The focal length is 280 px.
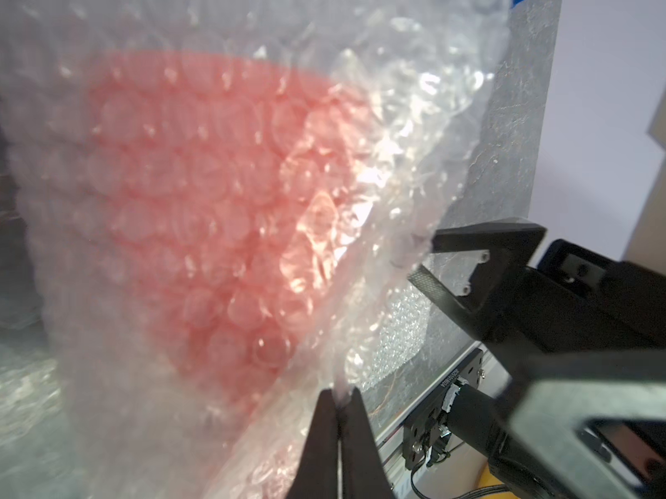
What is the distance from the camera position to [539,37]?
390 millimetres

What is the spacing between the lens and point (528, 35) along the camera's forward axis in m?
0.358

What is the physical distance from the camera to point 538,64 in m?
0.411

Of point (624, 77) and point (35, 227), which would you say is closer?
point (35, 227)

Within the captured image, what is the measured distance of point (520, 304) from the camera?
0.137m

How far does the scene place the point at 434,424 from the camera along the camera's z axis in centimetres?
35.6

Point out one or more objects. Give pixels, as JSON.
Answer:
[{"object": "wine glass", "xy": [211, 194]}, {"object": "bubble wrap", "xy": [145, 302]}]

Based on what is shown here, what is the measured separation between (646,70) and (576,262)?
52.3cm

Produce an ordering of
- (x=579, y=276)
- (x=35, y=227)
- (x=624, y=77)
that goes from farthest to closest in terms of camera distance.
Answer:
(x=624, y=77), (x=579, y=276), (x=35, y=227)

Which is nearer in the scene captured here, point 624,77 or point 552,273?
point 552,273

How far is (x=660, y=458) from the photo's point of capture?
0.278 feet

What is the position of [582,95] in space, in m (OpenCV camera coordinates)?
(0.402, -0.233, 0.451)

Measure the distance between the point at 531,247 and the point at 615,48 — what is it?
1.712ft

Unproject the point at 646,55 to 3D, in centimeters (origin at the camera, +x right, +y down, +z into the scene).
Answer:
(45.7, -26.6, 40.8)

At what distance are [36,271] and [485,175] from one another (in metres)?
0.395

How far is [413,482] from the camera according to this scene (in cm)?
35.9

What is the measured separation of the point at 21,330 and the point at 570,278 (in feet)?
0.717

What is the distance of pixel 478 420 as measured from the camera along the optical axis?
345 mm
